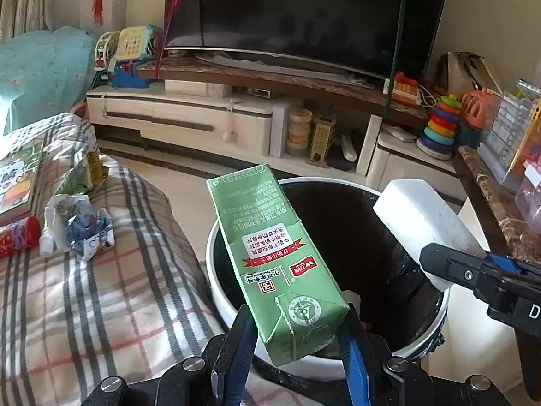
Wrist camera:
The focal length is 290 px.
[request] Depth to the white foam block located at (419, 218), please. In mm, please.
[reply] I'd say 171mm.
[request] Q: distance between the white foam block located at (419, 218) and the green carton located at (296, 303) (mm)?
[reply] I'd say 114mm.
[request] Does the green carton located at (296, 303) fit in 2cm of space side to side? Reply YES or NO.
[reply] NO.
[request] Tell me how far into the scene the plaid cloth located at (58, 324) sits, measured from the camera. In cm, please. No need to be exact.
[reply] I'd estimate 15cm.
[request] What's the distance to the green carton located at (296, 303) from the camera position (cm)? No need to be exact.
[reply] The depth is 10cm.
